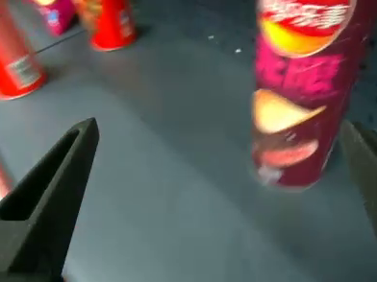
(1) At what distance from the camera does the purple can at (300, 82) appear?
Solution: 181 millimetres
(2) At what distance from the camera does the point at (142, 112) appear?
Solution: 353 millimetres
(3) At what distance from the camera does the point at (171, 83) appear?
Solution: 384 millimetres
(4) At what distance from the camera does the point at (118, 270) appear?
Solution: 236 millimetres
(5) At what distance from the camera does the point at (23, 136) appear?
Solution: 343 millimetres
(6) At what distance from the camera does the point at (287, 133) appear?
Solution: 215 millimetres
